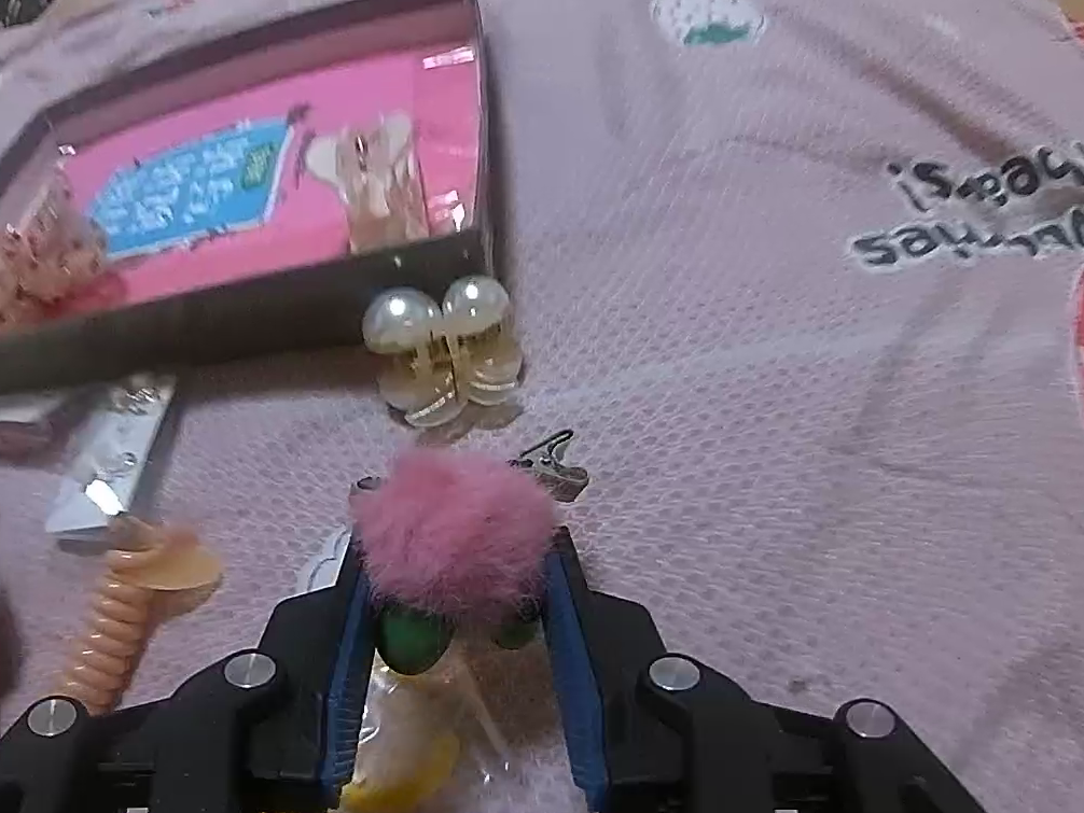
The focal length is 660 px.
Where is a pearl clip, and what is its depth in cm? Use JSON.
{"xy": [446, 347], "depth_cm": 18.5}
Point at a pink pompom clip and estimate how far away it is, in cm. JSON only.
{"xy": [455, 537], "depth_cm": 10.1}
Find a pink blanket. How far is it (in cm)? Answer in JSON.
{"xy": [736, 193], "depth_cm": 21.1}
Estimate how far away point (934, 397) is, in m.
0.148
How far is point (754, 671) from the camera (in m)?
0.125
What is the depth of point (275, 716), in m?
0.071
